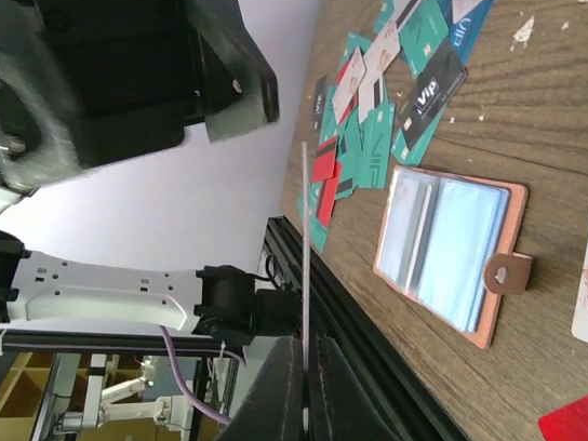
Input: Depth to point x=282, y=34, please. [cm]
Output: 75.6 cm
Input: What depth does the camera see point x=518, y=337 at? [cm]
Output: 24.5 cm
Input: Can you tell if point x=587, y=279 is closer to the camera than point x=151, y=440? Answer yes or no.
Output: yes
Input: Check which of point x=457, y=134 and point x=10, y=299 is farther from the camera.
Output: point x=10, y=299
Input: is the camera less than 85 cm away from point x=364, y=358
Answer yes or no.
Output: yes
